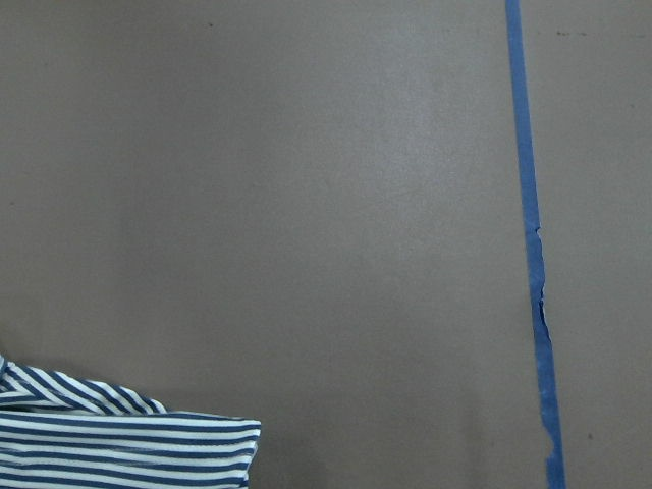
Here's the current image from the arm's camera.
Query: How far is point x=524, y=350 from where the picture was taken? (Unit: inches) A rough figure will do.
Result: 11 in or so.
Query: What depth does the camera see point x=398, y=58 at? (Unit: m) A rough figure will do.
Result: Around 0.33 m.
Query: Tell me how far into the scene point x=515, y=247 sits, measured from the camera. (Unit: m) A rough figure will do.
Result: 0.29 m.
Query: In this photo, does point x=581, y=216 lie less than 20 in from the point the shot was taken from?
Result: Yes
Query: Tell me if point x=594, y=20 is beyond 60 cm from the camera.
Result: No
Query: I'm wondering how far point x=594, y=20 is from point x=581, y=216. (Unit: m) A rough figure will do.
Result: 0.15 m or so.
